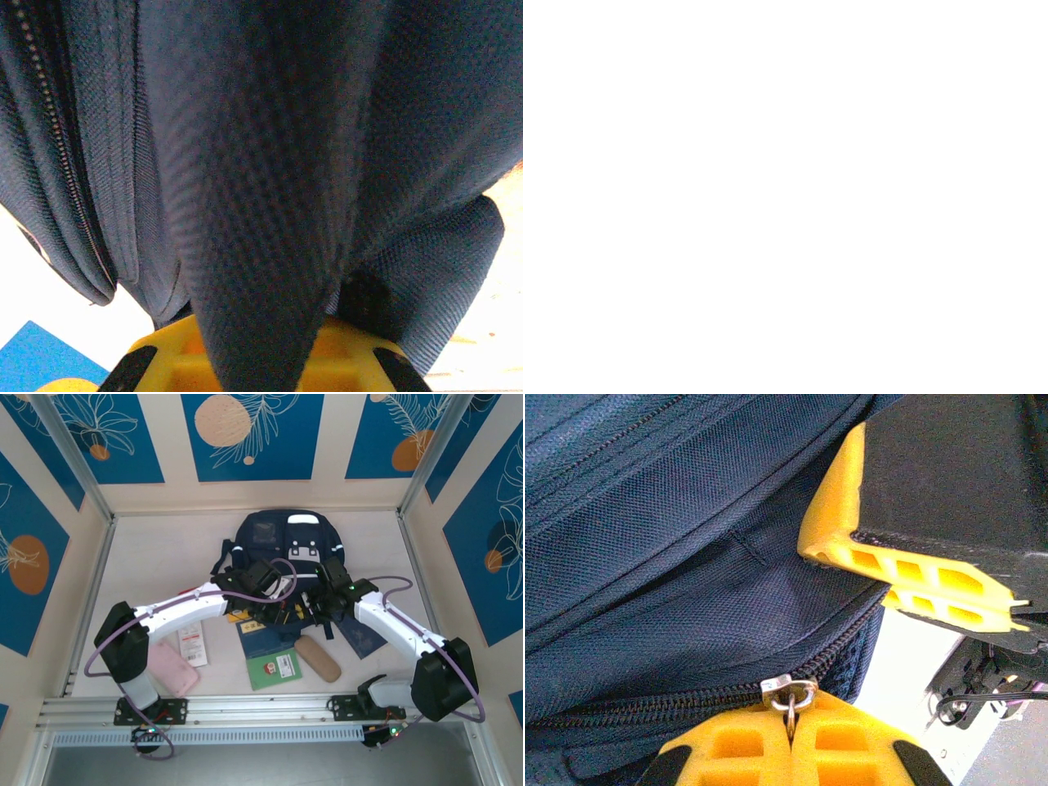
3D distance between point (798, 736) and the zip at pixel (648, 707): 3.5 cm
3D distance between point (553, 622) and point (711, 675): 3.8 cm
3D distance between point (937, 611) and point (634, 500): 8.6 cm
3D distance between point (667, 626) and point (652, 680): 1.3 cm
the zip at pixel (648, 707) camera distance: 7.4 cm
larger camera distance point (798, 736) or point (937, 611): Point (937, 611)
